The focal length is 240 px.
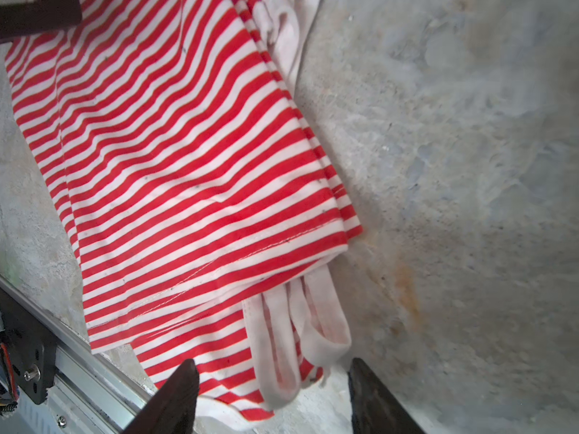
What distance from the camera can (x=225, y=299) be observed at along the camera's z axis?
12.4 centimetres

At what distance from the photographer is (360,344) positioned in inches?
4.64

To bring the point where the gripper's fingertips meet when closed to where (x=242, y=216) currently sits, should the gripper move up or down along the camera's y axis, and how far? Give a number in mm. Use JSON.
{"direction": "up", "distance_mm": 56}

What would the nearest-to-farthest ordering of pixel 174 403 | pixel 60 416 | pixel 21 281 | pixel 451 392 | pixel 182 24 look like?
pixel 174 403 < pixel 451 392 < pixel 182 24 < pixel 60 416 < pixel 21 281

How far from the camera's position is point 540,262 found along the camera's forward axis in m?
0.097

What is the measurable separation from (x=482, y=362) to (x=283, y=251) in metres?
0.091

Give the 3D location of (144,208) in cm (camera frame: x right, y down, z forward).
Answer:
(-9.2, -0.5, 14.7)

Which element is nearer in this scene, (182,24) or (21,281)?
(182,24)

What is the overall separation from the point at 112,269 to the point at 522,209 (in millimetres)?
222

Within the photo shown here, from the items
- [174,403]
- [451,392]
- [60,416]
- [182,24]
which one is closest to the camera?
[174,403]

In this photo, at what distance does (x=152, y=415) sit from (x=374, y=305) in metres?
0.095

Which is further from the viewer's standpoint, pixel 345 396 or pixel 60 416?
pixel 60 416

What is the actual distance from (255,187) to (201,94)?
0.059 metres

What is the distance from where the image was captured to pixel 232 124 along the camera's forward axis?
12.5 cm

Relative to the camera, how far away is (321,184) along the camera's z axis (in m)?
0.110

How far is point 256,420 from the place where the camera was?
0.382 ft

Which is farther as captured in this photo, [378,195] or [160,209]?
[160,209]

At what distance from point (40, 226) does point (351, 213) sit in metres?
0.276

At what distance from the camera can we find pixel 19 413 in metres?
0.212

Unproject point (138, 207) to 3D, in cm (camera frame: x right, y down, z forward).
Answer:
(-9.7, -0.5, 14.9)

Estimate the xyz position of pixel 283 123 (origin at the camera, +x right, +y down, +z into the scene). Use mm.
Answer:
(-4, -40, 116)

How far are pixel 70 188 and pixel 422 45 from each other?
23.0 cm

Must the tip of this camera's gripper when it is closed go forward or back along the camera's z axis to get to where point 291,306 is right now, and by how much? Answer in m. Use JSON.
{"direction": "forward", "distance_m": 0.021}

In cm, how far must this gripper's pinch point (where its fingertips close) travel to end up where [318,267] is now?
4.6

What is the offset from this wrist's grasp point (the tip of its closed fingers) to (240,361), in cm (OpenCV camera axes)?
(-1.6, 1.4, 3.0)

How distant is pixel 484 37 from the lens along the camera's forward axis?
0.101 meters

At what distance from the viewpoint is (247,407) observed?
11.6cm
